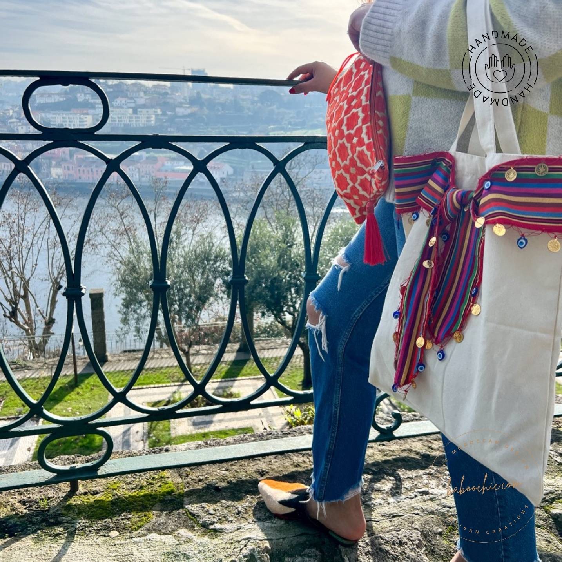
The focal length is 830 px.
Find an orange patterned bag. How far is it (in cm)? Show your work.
Pixel: (359, 145)
Edges: (353, 54), (370, 263)
Apparent span = √((370 − 353)² + (263 − 54)²) = 210 px
Physical span ≈ 35.7 cm
Distance = focal length × physical span / apparent span = 830 × 35.7 / 210 = 141.1 cm
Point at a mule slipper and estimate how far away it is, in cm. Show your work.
Pixel: (293, 504)
Edges: (260, 481), (352, 545)
Apparent span = √((352 − 260)² + (545 − 481)²) = 112 px
Physical span ≈ 23.7 cm
Distance = focal length × physical span / apparent span = 830 × 23.7 / 112 = 175.6 cm
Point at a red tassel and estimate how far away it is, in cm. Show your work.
Pixel: (373, 239)
Edges: (370, 200), (375, 265)
Apparent span = √((375 − 370)² + (265 − 200)²) = 65 px
Physical span ≈ 11.2 cm
Distance = focal length × physical span / apparent span = 830 × 11.2 / 65 = 143.0 cm
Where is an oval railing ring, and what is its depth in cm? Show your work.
Pixel: (65, 82)
Edges: (21, 99), (108, 106)
Apparent span = √((108 − 21)² + (106 − 99)²) = 87 px
Physical span ≈ 18.5 cm
Distance = focal length × physical span / apparent span = 830 × 18.5 / 87 = 176.5 cm
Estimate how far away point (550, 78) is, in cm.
122.0
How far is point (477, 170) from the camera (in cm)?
127.1
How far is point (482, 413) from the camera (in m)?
1.229
